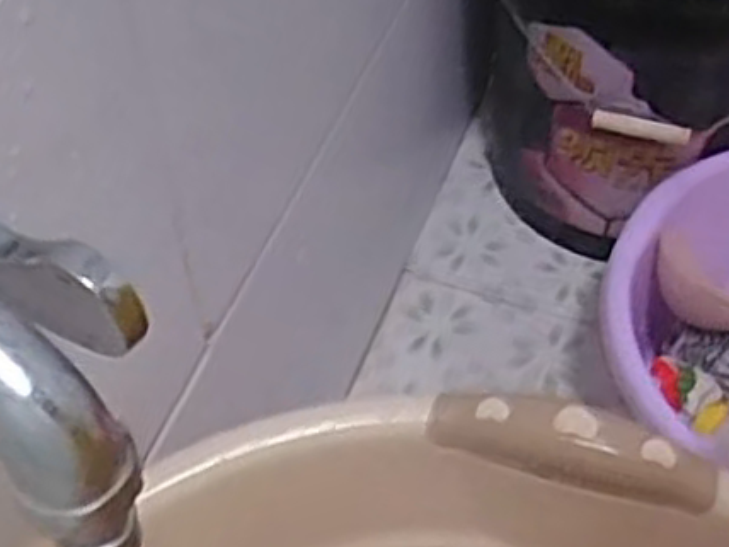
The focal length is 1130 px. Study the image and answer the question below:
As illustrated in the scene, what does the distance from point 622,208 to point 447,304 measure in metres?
0.182

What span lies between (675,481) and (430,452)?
100 millimetres

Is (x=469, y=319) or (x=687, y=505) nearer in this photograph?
(x=687, y=505)

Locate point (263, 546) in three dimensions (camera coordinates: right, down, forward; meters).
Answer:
(-0.042, 0.115, 0.485)

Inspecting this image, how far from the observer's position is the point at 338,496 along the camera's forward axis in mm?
483

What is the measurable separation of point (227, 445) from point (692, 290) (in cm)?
51.2

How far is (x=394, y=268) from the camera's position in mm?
1077

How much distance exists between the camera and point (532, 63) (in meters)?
0.948

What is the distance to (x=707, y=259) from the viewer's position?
0.890 metres

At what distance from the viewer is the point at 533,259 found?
1.076m

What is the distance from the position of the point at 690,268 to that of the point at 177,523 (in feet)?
1.795

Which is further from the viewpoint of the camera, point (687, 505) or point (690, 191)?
point (690, 191)

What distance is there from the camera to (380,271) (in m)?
1.069

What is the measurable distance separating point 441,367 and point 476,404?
530 millimetres

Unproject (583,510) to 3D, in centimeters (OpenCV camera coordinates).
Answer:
(9.0, 9.7, 46.8)

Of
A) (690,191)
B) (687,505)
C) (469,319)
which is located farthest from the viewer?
(469,319)

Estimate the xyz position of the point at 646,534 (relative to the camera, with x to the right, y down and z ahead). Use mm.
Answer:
(116, 106, 464)

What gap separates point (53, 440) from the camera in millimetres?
190

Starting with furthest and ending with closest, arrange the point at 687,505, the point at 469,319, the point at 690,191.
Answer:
the point at 469,319, the point at 690,191, the point at 687,505

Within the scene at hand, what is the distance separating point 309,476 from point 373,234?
1.961ft

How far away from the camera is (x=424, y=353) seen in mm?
1010

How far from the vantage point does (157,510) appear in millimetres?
460
